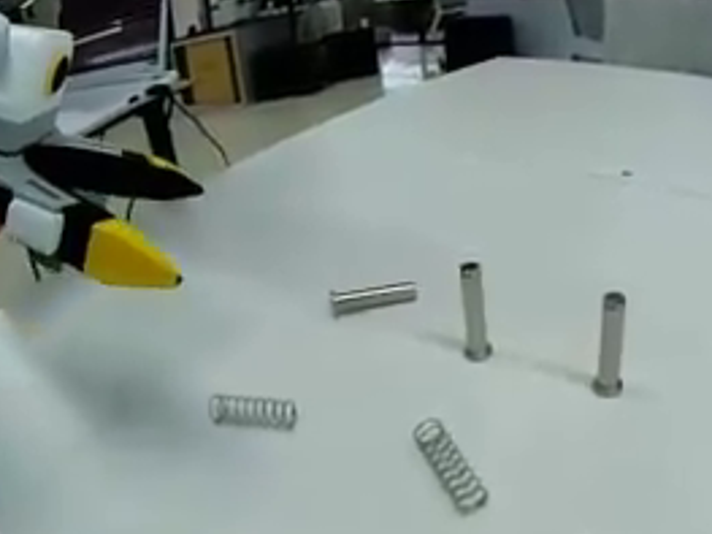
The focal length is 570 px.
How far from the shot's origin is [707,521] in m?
0.192

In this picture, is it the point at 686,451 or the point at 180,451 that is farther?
the point at 180,451

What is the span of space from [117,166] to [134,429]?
0.158 m

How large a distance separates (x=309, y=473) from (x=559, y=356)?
15.4 centimetres

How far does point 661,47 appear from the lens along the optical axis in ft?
3.524

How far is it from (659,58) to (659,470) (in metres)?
1.148

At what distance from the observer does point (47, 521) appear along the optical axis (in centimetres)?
27.4

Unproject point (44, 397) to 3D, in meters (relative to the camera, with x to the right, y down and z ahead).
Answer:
(-0.242, 0.087, 0.380)

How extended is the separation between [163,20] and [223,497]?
19.55 inches

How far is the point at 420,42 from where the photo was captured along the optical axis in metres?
5.387

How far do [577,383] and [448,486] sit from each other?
0.097 meters

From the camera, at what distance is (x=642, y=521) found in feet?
0.668

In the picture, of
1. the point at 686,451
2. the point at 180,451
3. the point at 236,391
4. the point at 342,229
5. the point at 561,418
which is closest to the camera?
the point at 686,451

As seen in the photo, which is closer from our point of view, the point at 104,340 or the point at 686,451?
the point at 686,451

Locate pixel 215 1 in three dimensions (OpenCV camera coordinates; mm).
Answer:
(-1666, -2823, 5629)

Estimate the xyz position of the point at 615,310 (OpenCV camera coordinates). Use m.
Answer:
(0.122, 0.020, 0.250)

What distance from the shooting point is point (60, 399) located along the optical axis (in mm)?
374

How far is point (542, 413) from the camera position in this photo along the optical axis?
0.275m

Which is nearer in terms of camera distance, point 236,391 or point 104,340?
point 236,391

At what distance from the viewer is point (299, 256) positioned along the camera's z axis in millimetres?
485

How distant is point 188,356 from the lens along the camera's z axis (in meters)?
0.387

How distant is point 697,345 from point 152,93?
0.561m

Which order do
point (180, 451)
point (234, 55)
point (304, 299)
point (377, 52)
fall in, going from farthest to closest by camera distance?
point (377, 52) > point (234, 55) > point (304, 299) > point (180, 451)
